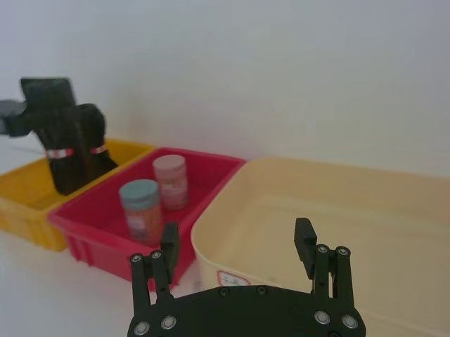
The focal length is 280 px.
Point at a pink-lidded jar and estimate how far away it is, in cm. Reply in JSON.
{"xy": [169, 168], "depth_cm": 41.7}
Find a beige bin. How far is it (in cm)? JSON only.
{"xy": [389, 217], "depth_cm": 40.4}
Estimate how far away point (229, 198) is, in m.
0.382
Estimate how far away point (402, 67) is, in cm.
32.9
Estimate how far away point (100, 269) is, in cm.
34.4
